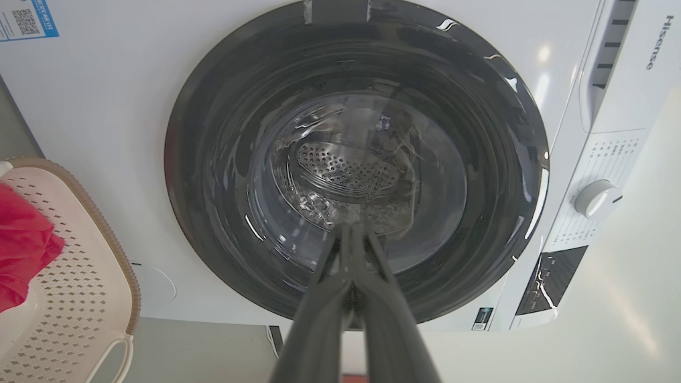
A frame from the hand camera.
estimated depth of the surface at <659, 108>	14.5 in
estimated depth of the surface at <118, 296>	19.9 in
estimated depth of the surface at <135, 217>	20.6 in
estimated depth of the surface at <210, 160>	16.6 in
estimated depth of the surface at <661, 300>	23.9 in
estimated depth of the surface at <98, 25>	14.3 in
